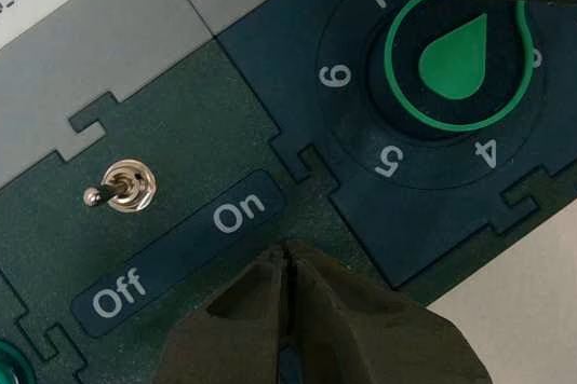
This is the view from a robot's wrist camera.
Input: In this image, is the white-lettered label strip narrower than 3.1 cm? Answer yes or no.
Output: Yes
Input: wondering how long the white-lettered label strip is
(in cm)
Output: 7.7 cm
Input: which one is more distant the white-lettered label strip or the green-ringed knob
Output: The white-lettered label strip
